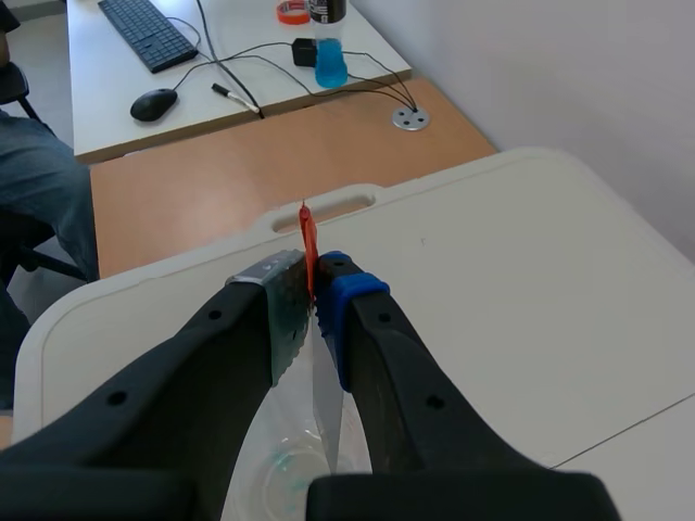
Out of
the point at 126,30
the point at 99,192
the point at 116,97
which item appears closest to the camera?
the point at 99,192

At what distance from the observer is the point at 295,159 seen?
761 millimetres

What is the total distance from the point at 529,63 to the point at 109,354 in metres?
0.656

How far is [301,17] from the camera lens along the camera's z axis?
1.030 metres

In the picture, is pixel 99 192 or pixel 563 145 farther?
pixel 99 192

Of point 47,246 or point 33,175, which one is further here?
point 47,246

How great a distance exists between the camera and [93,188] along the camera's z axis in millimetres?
733

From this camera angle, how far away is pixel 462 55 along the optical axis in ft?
2.528

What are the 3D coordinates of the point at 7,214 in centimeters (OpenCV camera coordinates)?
(-92.7, -11.8, 111.9)

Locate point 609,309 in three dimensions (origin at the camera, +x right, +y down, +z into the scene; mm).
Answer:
(206, 42, 339)

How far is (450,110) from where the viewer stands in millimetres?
834

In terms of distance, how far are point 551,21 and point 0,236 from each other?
1.398 metres

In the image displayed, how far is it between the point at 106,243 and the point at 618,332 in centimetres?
68.7

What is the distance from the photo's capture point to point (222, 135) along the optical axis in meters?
0.805

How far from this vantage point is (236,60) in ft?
3.068

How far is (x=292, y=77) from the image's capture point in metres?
0.891

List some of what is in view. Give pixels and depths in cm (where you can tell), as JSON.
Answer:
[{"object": "orange handle", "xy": [307, 245]}, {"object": "mouse", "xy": [153, 104], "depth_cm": 81.9}, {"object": "knife", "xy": [324, 402]}, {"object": "bottle", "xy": [328, 45], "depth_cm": 83.3}, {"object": "keyboard", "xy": [147, 30], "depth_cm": 99.2}]

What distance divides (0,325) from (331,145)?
3.053 ft
